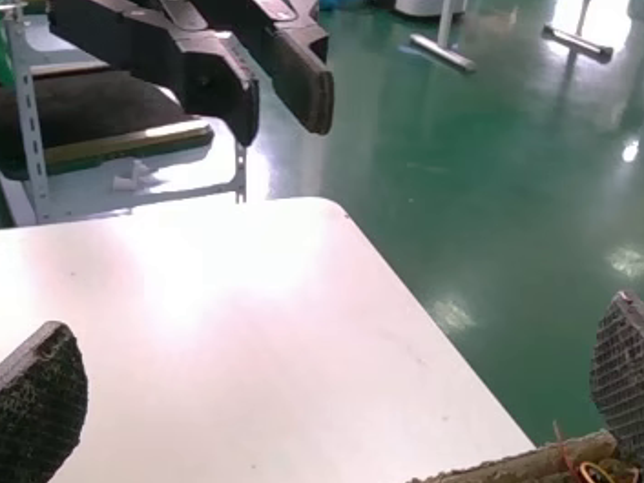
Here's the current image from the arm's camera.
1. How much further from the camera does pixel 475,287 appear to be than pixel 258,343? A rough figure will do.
~1258 mm
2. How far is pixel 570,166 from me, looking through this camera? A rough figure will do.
~2898 mm
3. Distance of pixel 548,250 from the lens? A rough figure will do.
~2403 mm
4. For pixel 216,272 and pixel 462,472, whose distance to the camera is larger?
pixel 216,272
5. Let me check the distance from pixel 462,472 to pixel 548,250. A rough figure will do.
~2057 mm
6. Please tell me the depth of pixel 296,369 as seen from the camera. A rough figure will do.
~936 mm
